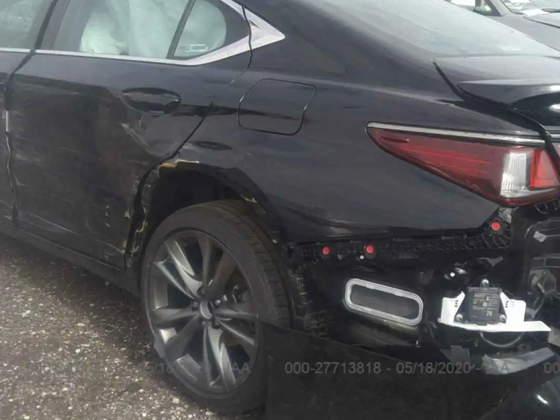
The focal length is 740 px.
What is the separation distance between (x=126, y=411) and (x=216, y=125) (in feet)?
3.63

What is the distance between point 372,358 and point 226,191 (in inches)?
32.1

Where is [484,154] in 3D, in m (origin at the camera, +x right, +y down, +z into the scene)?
(0.53, -0.15, 1.91)

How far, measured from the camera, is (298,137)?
87.9 inches

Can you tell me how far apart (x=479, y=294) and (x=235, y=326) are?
948 millimetres

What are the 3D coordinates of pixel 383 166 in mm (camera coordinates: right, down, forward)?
(289, -122, 2053)

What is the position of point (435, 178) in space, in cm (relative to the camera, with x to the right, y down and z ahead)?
(42, -9, 197)

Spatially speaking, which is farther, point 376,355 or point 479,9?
point 479,9

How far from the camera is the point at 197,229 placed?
2571 mm

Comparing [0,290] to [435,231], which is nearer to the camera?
[435,231]

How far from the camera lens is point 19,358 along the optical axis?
301 centimetres

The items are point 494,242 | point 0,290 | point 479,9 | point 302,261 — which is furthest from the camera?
point 479,9

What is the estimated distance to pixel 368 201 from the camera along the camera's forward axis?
2069mm

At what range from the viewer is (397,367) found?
6.71 ft

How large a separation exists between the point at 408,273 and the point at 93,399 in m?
1.39

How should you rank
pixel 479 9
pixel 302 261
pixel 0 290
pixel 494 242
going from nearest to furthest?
pixel 494 242, pixel 302 261, pixel 0 290, pixel 479 9

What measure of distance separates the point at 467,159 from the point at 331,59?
1.94ft

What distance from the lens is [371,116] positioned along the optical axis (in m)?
2.10

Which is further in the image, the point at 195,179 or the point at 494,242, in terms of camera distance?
the point at 195,179

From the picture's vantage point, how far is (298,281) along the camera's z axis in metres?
2.30

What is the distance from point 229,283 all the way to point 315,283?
429 millimetres

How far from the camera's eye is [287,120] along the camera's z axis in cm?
227

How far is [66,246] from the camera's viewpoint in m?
3.20
